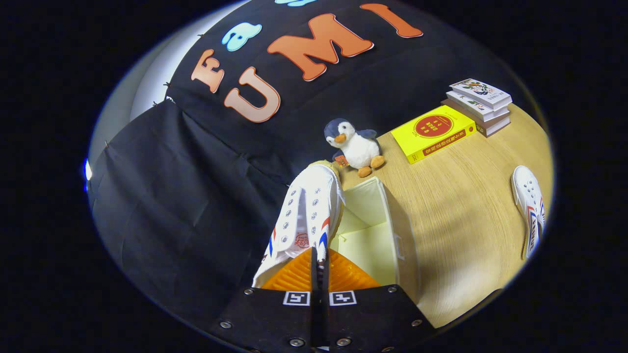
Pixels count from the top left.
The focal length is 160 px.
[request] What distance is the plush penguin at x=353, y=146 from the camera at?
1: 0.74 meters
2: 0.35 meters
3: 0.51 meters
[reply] 3
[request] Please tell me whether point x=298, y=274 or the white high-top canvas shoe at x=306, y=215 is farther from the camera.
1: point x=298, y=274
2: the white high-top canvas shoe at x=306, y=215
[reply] 2
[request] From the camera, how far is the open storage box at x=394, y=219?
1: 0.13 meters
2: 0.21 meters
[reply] 2
